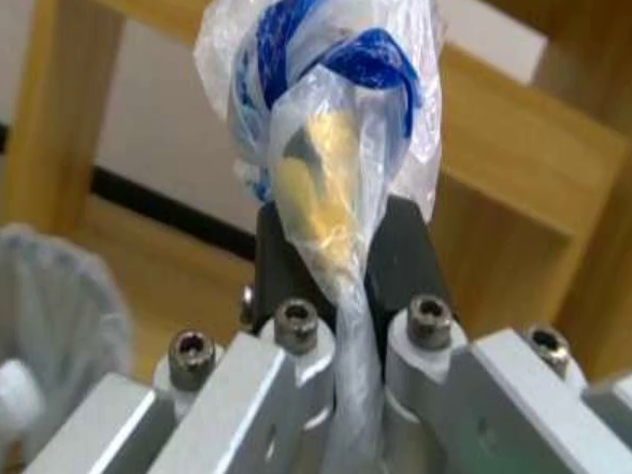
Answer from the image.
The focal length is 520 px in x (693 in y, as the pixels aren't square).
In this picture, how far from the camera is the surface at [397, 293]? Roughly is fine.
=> 0.11 meters
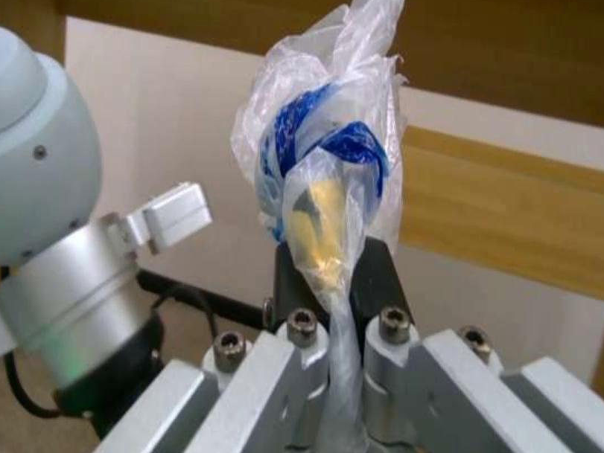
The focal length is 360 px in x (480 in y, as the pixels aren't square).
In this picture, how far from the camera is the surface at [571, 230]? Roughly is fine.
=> 0.37 meters
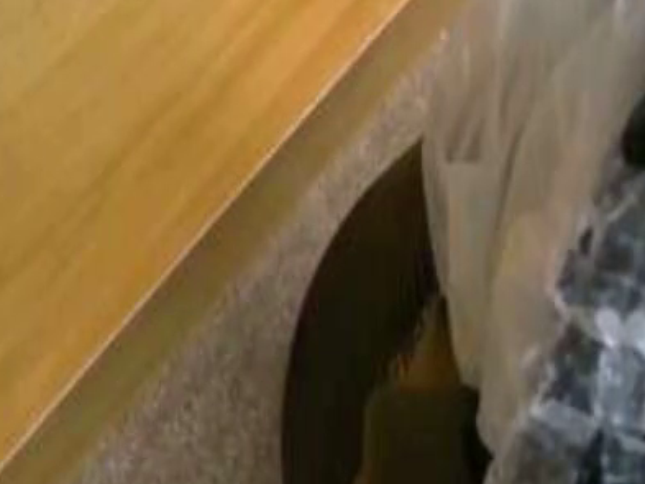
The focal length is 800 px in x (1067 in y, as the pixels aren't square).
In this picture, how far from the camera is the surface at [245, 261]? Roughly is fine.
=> 0.36 meters
